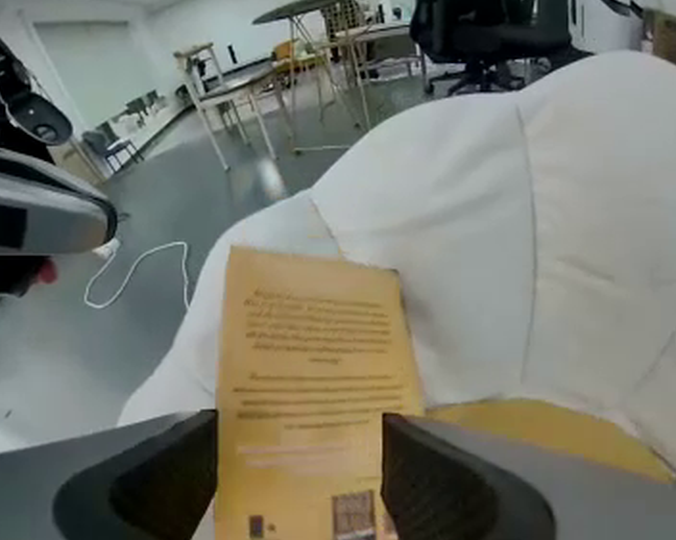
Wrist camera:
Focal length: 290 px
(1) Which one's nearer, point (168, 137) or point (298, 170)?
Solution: point (298, 170)
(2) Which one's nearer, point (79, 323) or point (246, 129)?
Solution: point (79, 323)
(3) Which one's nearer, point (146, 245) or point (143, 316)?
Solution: point (143, 316)
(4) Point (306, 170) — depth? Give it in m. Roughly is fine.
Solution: 1.3 m
